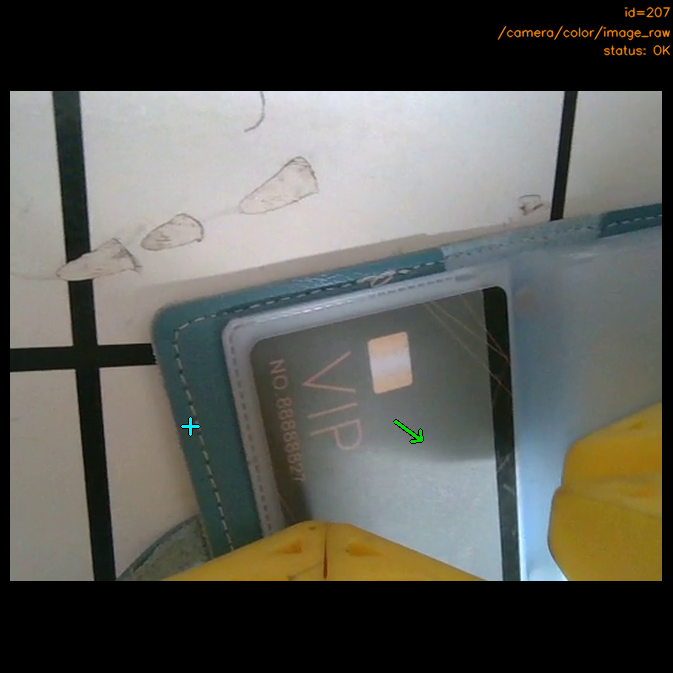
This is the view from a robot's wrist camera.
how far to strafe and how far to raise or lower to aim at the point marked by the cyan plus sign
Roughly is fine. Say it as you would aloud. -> Left by one inch, up by one inch.
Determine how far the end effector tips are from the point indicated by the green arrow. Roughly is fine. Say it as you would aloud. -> One inch.
